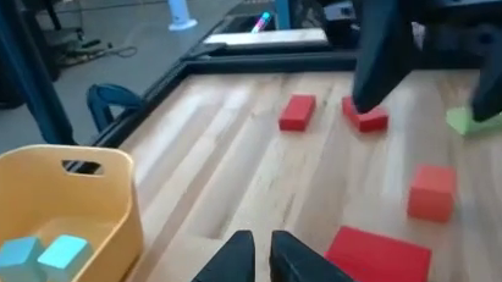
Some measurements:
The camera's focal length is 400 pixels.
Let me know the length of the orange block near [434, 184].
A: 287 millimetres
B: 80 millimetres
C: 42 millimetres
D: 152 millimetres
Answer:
C: 42 millimetres
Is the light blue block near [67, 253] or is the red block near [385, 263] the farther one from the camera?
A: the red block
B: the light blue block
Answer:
B: the light blue block
